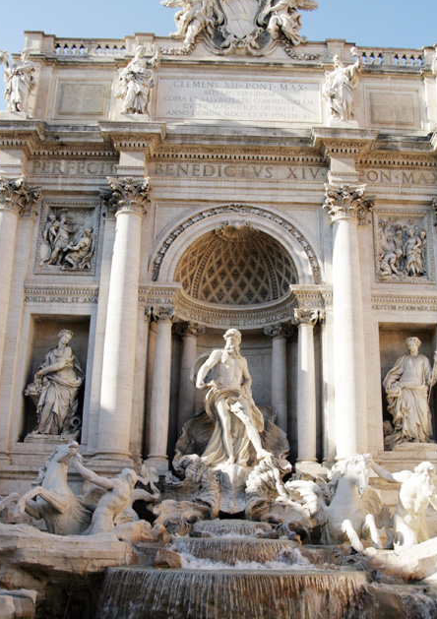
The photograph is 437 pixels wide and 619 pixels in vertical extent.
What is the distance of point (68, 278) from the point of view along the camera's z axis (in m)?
19.5

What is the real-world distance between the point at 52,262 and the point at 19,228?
1.29 m

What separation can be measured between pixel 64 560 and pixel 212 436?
6800mm

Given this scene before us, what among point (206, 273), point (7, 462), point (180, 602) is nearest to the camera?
point (180, 602)

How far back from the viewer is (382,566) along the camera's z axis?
40.7 ft

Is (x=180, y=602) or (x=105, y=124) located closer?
(x=180, y=602)

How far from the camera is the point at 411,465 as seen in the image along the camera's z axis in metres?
17.9

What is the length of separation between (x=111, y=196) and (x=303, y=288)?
5.84 metres

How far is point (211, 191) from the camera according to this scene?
20.1 m

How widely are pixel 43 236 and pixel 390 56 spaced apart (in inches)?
461

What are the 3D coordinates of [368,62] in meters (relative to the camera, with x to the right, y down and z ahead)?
(4.58, -7.53, 22.01)

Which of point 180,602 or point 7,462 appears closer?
point 180,602

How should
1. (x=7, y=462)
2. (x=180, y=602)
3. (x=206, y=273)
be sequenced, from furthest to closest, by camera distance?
(x=206, y=273), (x=7, y=462), (x=180, y=602)

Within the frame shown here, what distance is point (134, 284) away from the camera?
61.8ft

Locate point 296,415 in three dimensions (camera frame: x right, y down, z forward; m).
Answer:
(2.09, 2.84, 19.08)

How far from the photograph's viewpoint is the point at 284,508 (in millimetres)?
15607

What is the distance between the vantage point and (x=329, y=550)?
43.2 ft

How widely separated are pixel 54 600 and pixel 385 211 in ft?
44.3

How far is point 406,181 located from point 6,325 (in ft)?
38.3

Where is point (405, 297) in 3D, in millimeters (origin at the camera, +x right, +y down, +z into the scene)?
(5063, -318, 19290)

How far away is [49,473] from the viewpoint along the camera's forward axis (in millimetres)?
14523

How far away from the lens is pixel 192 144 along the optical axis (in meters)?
20.2

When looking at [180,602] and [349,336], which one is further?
[349,336]
